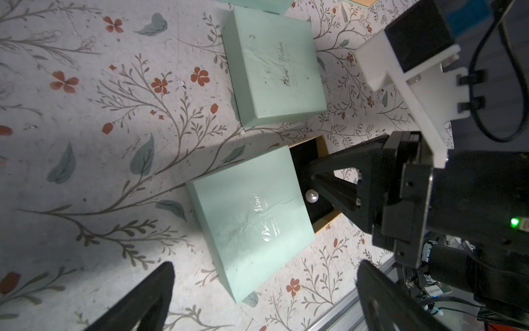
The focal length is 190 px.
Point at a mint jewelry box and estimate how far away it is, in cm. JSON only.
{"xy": [252, 218], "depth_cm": 15.0}
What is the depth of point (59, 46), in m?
0.127
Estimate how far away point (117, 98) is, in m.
0.142
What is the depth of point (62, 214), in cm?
12.2
